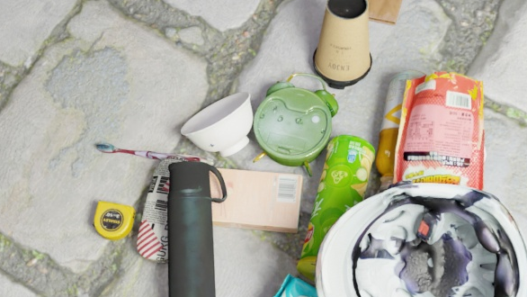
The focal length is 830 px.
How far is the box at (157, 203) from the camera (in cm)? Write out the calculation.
Edges: (166, 158), (150, 260)
Real span ≈ 15.4 cm
Span in pixels = √((166 - 150)² + (260 - 158)²) = 103 px
Depth = focal length · real span / span in pixels = 830 · 15.4 / 103 = 124.1 cm
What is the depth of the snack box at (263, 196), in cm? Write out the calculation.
Edges: (212, 203), (300, 211)
Real span ≈ 13.1 cm
Span in pixels = √((300 - 212)² + (211 - 203)²) = 88 px
Depth = focal length · real span / span in pixels = 830 · 13.1 / 88 = 123.6 cm
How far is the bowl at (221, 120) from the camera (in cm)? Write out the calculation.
Edges: (182, 126), (252, 126)
Real span ≈ 10.6 cm
Span in pixels = 252 - 182 = 70 px
Depth = focal length · real span / span in pixels = 830 · 10.6 / 70 = 125.7 cm
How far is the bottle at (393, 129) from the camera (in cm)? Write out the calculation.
Edges: (415, 71), (380, 189)
Real span ≈ 18.1 cm
Span in pixels = √((415 - 380)² + (189 - 71)²) = 123 px
Depth = focal length · real span / span in pixels = 830 · 18.1 / 123 = 122.1 cm
